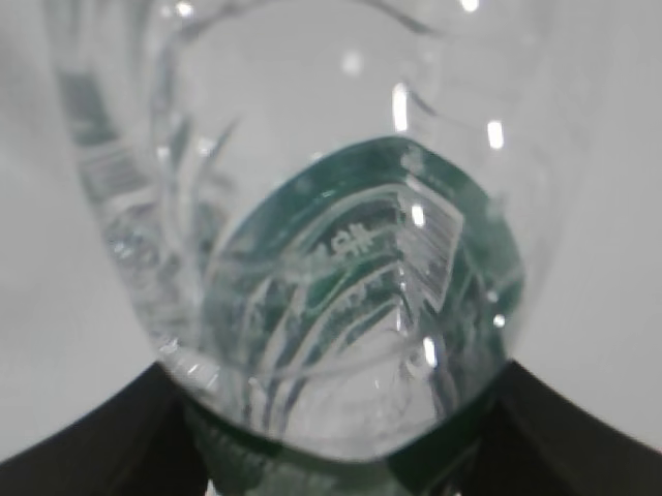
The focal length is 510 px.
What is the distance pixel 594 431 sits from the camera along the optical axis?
0.242 feet

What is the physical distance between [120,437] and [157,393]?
0.50 inches

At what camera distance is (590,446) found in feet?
0.23

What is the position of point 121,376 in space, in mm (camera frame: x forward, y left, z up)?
(300, 124, -87)

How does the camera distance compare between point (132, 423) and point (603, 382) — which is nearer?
point (132, 423)

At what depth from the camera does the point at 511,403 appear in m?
0.08

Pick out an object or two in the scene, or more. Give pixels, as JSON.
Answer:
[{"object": "green label band", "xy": [362, 259]}]

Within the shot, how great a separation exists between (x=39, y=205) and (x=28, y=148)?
26 mm

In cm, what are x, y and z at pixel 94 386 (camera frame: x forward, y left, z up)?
(28.4, 13.2, -8.8)

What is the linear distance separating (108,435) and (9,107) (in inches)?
7.35

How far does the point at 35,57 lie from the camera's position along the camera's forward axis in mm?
214

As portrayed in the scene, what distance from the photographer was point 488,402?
0.282ft

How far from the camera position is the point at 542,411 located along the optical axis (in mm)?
79

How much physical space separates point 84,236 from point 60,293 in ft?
0.10

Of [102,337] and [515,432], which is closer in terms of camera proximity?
[515,432]

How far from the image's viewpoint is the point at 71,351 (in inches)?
10.38

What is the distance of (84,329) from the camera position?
0.27m

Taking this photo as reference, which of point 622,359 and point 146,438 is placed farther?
point 622,359
